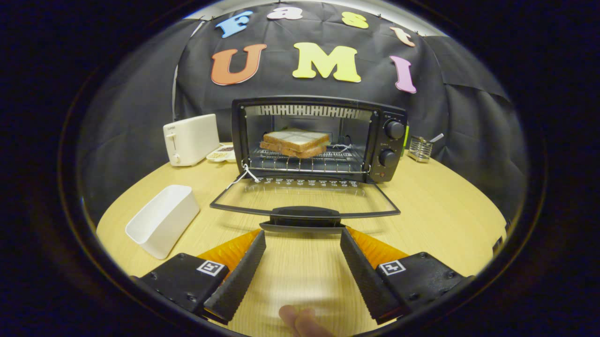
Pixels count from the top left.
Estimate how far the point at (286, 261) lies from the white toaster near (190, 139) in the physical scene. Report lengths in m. As the crow flies, the white toaster near (190, 139) to the point at (286, 261) is 0.422 m.
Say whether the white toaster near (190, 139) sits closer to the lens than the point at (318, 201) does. no
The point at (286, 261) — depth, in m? The camera sees the point at (286, 261) at a depth of 0.136 m.
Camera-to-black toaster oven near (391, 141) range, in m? The range from the camera to the black toaster oven near (391, 141) is 0.245 m.
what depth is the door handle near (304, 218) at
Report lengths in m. The door handle near (304, 218) lies at roughly 0.151 m from the camera.
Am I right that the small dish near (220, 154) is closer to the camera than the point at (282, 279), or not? no
